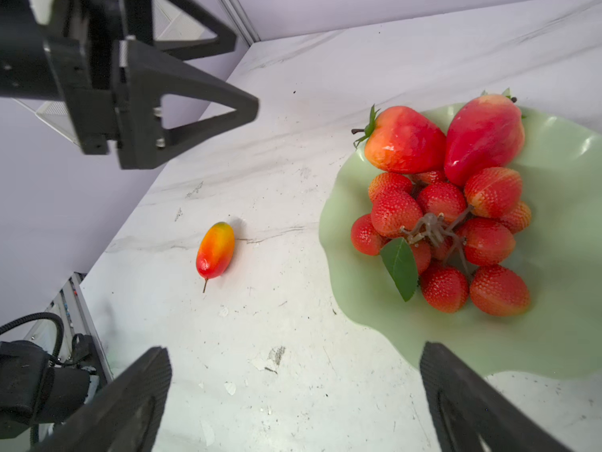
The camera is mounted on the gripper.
To help a person at the camera spot the strawberry at <500, 294>, should I tell them it's right or left of the red-yellow oblong fruit at <218, 243>?
[A] right [B] left
=> [A]
Which would a tape measure from the camera show a smaller reading for, the red-yellow oblong fruit at <218, 243> or the strawberry at <500, 294>?
[A] the red-yellow oblong fruit [B] the strawberry
=> [B]
A person facing the same way as the camera: which side of the red-yellow oblong fruit at <218, 243> is the strawberry at <500, 294> on for them, left or right?
[A] left [B] right
=> [B]
With only the camera's flash as light, would the red-yellow oblong fruit at <218, 243> receive less flash light than the strawberry at <500, 294>?
[A] yes [B] no
=> [A]
